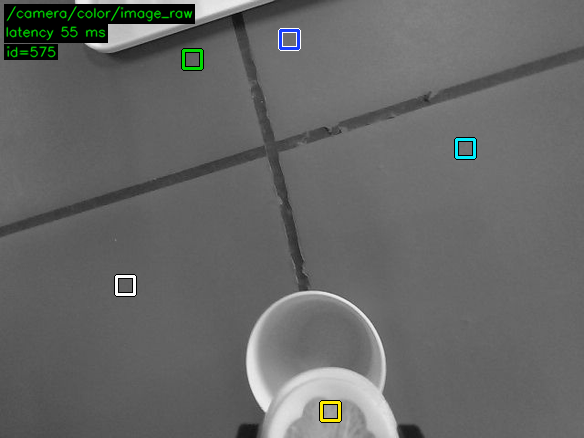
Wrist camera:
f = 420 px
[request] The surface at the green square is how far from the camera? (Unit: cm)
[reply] 37.6
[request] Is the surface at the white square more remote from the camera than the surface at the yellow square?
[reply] Yep
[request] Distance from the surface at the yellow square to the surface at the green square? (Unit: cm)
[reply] 33.2
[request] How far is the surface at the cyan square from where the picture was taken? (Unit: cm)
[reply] 31.5
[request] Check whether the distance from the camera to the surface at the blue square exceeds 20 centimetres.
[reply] Yep
